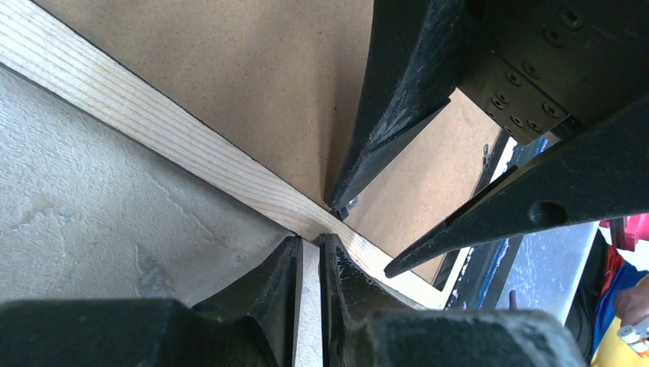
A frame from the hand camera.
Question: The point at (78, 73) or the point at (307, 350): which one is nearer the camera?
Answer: The point at (78, 73)

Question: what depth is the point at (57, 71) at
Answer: 8.3 cm

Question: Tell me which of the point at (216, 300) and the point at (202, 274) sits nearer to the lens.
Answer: The point at (216, 300)

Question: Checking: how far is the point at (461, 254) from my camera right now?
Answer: 27.8 cm

